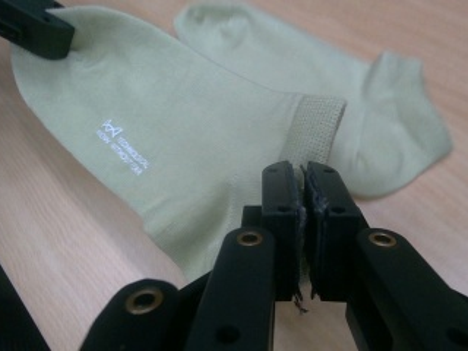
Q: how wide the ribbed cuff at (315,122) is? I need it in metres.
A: That'd be about 0.015 m.
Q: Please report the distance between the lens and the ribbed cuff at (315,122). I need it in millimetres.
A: I'd say 111 mm.
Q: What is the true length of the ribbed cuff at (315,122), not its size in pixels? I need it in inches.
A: I make the ribbed cuff at (315,122) about 1.0 in.
